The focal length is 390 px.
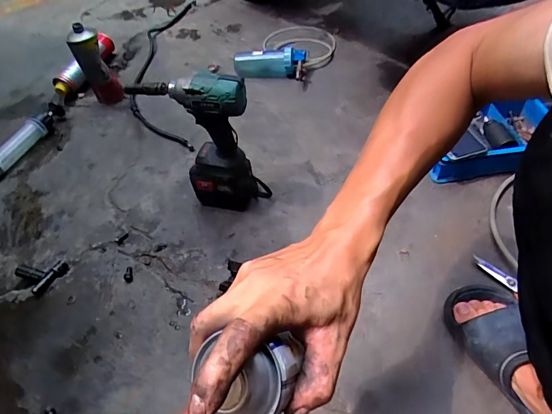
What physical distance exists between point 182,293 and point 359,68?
0.79 m

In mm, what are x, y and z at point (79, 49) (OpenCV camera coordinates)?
(-477, -384, 925)

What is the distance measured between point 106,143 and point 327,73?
611mm

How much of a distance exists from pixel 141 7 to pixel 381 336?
1295 millimetres

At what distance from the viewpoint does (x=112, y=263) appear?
739 mm

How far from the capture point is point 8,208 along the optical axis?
0.84m

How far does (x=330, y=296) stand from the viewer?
273mm

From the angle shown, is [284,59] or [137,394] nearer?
[137,394]

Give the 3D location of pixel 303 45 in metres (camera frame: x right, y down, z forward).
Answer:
(0.077, -0.454, 1.083)

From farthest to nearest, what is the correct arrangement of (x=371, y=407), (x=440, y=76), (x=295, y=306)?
1. (x=371, y=407)
2. (x=440, y=76)
3. (x=295, y=306)

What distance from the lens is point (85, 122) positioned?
102.2 centimetres

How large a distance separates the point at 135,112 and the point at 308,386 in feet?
3.02

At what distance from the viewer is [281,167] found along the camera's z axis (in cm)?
86.7

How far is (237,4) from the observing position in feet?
3.71

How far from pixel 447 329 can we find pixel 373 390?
0.507 feet

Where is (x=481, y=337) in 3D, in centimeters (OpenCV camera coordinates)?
(28.1, 17.9, 54.2)

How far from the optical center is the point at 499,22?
32.2 cm

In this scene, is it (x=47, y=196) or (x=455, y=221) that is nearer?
(x=455, y=221)

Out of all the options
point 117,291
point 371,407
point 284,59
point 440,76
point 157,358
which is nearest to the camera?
point 440,76

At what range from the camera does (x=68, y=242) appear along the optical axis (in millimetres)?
779

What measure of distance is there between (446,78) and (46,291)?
2.376ft

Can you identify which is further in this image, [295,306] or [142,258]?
[142,258]

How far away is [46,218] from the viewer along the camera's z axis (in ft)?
2.73
